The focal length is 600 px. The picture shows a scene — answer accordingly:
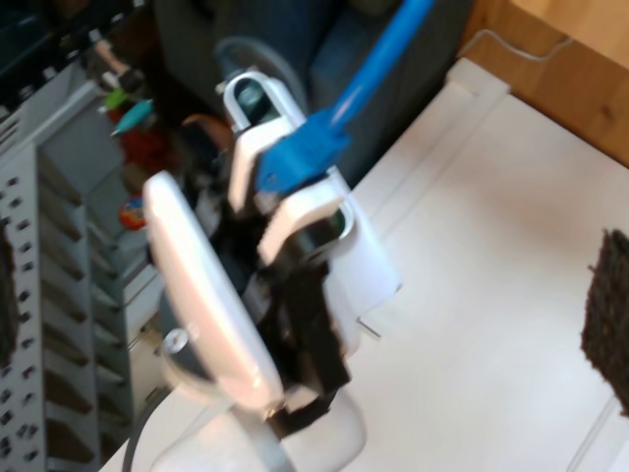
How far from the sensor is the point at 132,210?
392.7 cm

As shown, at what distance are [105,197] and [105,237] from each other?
26.0 centimetres

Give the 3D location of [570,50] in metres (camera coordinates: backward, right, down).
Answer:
(-1.677, 0.692, -0.509)

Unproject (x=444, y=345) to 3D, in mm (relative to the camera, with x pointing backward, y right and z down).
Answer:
(-1594, 327, 297)

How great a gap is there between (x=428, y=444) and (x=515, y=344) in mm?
351

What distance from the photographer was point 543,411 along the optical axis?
5.016 ft

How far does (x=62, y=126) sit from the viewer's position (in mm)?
3475

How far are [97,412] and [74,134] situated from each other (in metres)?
1.599

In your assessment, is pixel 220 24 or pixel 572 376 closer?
pixel 220 24

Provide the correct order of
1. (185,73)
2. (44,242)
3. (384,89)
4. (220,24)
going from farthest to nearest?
(44,242)
(185,73)
(384,89)
(220,24)

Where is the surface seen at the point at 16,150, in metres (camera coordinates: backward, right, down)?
(-3.389, -1.715, -0.466)

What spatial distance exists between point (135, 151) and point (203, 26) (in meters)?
2.059

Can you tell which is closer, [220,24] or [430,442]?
[220,24]

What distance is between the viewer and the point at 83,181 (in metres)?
3.737

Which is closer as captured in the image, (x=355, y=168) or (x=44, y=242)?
(x=355, y=168)

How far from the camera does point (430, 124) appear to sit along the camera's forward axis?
73.34 inches

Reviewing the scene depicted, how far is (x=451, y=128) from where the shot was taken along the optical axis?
1.857 meters

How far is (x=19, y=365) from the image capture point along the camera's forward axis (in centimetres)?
279.1

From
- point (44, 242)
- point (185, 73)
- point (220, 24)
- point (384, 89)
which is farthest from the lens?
point (44, 242)

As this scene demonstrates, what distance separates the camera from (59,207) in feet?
11.498

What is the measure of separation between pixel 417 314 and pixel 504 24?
888 millimetres

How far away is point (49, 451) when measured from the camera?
8.828 feet

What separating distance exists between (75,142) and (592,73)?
291.7 centimetres
